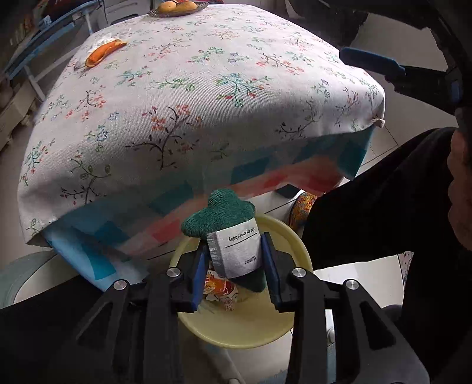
The physical width of the white label at (237, 251) comes out to 3.0 centimetres.
